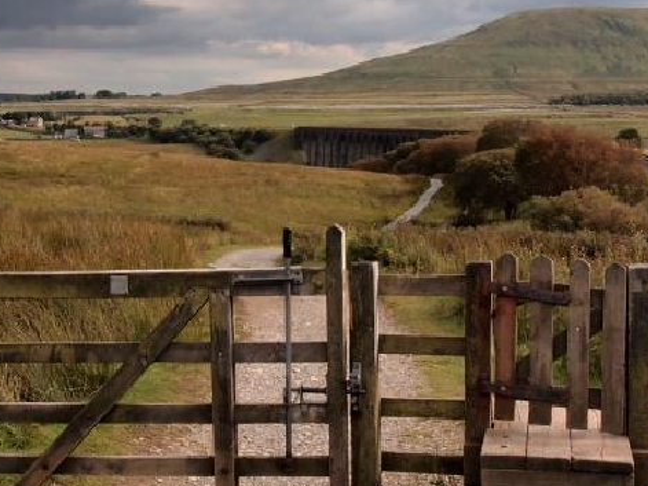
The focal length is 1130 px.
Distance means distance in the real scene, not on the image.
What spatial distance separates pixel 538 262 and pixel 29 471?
3.42 metres

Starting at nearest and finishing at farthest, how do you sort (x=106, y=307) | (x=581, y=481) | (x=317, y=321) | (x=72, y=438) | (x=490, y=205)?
(x=581, y=481), (x=72, y=438), (x=106, y=307), (x=317, y=321), (x=490, y=205)

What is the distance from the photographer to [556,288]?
22.2 ft

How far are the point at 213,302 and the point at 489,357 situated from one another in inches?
66.9

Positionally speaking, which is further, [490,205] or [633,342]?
[490,205]

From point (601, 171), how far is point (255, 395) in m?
36.9

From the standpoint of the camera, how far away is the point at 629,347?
6514 mm

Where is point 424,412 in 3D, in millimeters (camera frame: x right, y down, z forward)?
(623, 1048, 6961)

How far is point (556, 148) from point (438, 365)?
35471 millimetres

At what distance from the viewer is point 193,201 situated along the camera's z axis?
50.1 m

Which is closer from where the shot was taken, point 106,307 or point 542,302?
point 542,302

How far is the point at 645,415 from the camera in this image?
21.2ft

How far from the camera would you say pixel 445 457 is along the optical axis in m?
6.95

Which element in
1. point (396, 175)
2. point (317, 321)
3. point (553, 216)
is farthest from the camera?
point (396, 175)

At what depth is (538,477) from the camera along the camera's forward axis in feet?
19.6

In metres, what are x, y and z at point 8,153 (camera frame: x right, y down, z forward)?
(-17.83, -5.05, 64.58)

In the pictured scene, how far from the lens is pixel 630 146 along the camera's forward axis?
52.6 m

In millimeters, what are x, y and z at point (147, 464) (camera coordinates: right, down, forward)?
(-1099, 1384, 7050)

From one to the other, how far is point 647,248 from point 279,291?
14.5 meters

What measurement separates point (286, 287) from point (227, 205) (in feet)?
141

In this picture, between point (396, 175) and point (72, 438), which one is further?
point (396, 175)

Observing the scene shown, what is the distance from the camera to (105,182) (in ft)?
185

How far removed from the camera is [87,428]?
7014 mm
